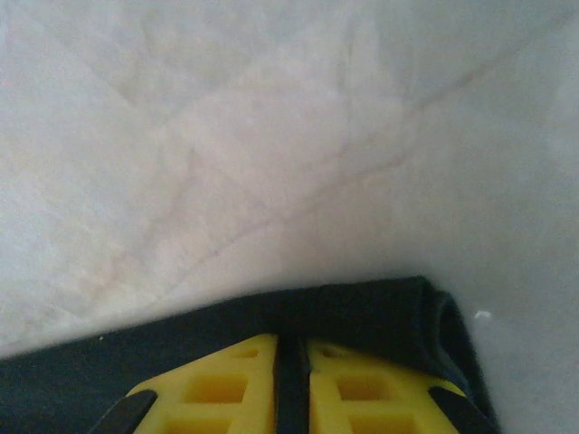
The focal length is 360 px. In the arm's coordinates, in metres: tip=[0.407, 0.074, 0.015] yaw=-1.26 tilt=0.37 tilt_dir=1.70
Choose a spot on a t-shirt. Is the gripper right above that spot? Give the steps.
T-shirt: at (362, 316)
Where the gripper would land: (291, 352)
Offset right in the image ≈ 0.018 m
Offset up in the image ≈ 0.019 m
Image right, in the arm's axes = (cos(yaw), sin(yaw)) = (cos(-1.26), sin(-1.26)) = (0.306, -0.952)
Image up, in the arm's axes = (-sin(yaw), cos(yaw)) = (0.952, 0.306)
Move = offset right × image right + offset up × image up = 0.018 × (0.306, -0.952) + 0.019 × (0.952, 0.306) = (0.024, -0.011) m
New position = tip + move = (0.407, 0.074) + (0.024, -0.011) = (0.431, 0.063) m
Length of the move = √(0.024² + (-0.011)²) = 0.026 m
Lined up (within 0.02 m)? 0.026 ≥ 0.02, so no
